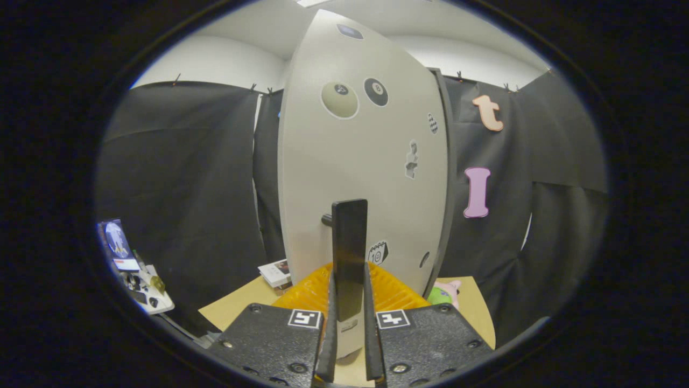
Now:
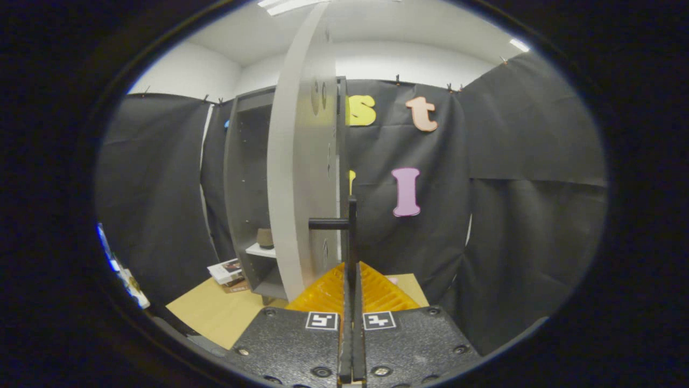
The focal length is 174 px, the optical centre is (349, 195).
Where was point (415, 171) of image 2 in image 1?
[487, 171]
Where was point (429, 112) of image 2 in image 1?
[495, 111]
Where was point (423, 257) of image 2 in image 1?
[481, 259]
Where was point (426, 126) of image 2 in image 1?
[493, 125]
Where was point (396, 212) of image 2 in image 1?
[466, 213]
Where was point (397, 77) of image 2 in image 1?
[459, 74]
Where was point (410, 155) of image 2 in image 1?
[481, 154]
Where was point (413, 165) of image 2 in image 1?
[484, 165]
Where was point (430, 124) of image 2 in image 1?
[497, 124]
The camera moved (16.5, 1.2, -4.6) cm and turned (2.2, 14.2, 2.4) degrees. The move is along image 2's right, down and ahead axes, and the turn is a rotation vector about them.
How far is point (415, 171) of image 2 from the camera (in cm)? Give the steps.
Same point in image 1: (487, 171)
Lens distortion: too large to triangulate
Estimated depth ≈ 90.8 cm
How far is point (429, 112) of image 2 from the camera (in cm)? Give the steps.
Same point in image 1: (495, 111)
Lens distortion: too large to triangulate
Estimated depth ≈ 88.2 cm
